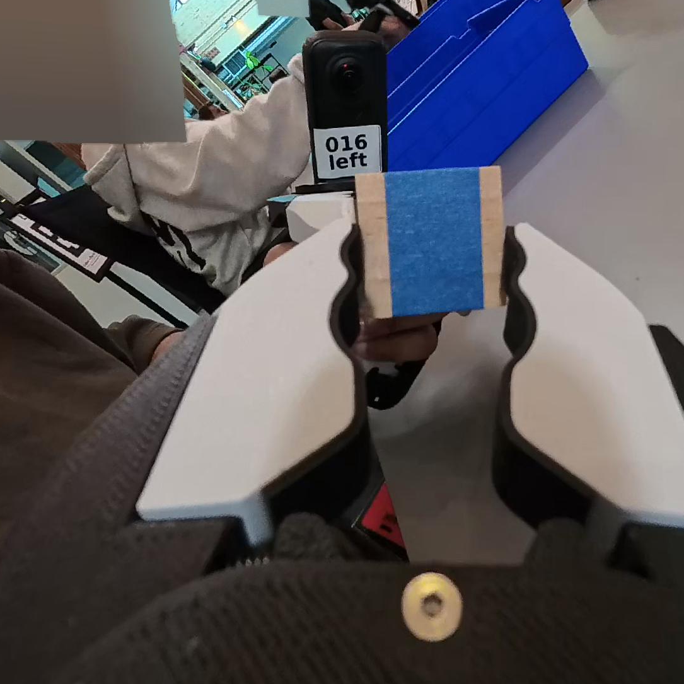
Query: What depth does the camera see the surface at 612,62 at, in cm?
Result: About 44.1cm
Query: Tell me the distance between the camera and the surface at 386,25. Give it in cm.
Result: About 86.2cm
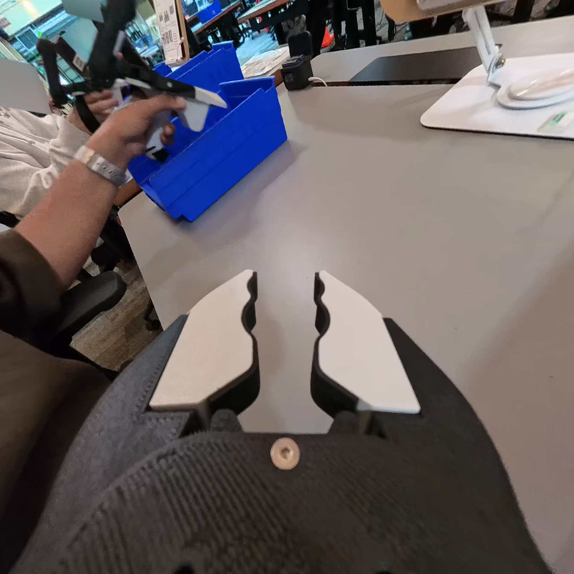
Query: What depth does the camera see the surface at 215,260 at, in cm?
Result: About 36.6cm
Query: Tell me the distance between the camera and the surface at 483,163. Give it in cm.
Result: About 27.6cm
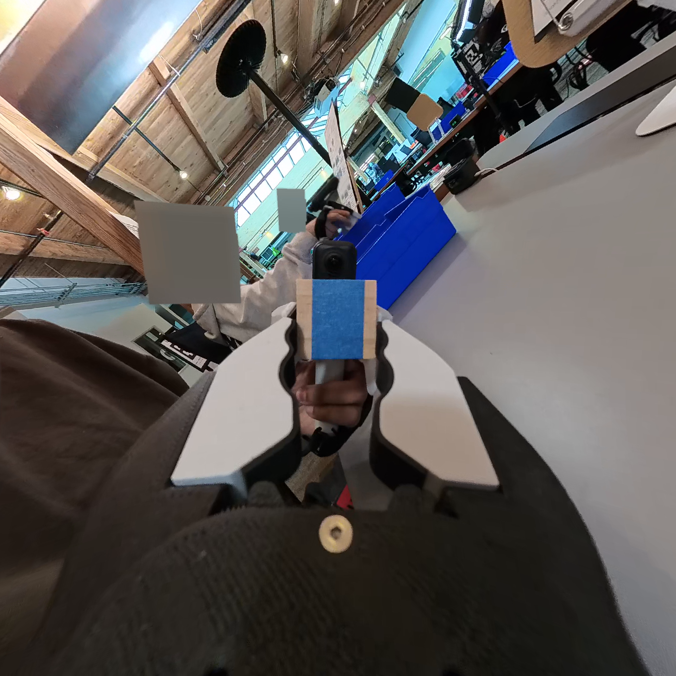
Query: What depth does the camera see the surface at 228,92 at, in cm?
Result: About 175.3cm
Query: Tell me the distance between the camera and the surface at 86,213. Give it in cm.
Result: About 167.2cm
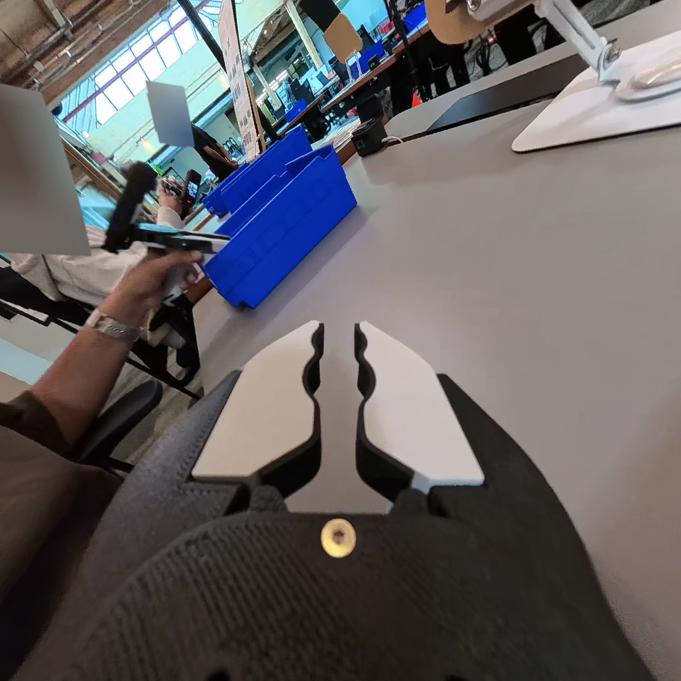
Query: What depth does the camera see the surface at 251,384 at, in cm?
Result: About 9.0cm
Query: Tell me the distance between the camera and the surface at 298,182. Give it in cm.
Result: About 43.6cm
